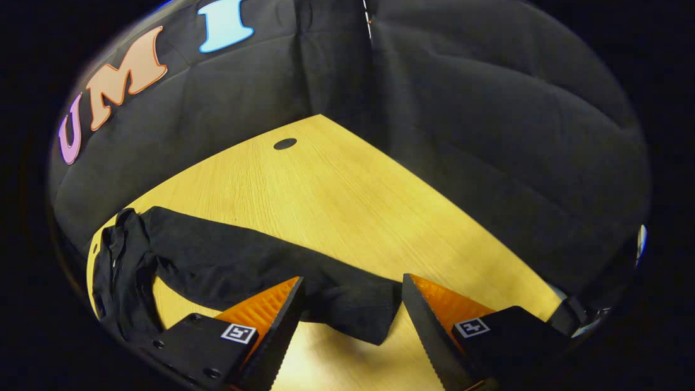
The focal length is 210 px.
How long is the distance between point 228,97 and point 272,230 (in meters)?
0.526

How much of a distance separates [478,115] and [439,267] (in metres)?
0.624

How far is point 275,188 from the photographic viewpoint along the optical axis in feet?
1.020

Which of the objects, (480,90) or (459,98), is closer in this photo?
(480,90)

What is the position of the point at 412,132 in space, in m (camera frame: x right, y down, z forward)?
(0.264, -0.299, 0.793)

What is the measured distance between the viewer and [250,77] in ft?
1.586

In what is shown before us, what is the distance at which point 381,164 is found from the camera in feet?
1.082

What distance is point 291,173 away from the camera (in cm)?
34.1

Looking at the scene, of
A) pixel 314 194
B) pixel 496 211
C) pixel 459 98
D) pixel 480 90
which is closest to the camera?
pixel 314 194

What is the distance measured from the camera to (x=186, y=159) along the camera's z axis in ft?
1.678

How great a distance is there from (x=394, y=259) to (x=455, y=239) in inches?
2.93

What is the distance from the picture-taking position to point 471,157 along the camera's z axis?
2.123 feet

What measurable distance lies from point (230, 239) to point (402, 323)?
22.4 cm

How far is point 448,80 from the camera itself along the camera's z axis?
541 mm

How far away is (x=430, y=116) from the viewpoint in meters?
0.687

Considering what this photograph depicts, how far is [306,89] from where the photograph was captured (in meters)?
0.596

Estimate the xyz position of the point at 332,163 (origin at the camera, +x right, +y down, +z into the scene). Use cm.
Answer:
(-2.5, -6.2, 35.0)

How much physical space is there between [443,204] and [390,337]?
188mm

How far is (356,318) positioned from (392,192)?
185mm

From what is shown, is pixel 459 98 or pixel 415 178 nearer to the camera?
pixel 415 178

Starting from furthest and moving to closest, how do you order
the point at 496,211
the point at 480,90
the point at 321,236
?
the point at 496,211, the point at 480,90, the point at 321,236

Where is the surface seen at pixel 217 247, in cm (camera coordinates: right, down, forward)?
(-16.7, 7.2, 22.0)

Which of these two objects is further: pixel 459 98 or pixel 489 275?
pixel 459 98
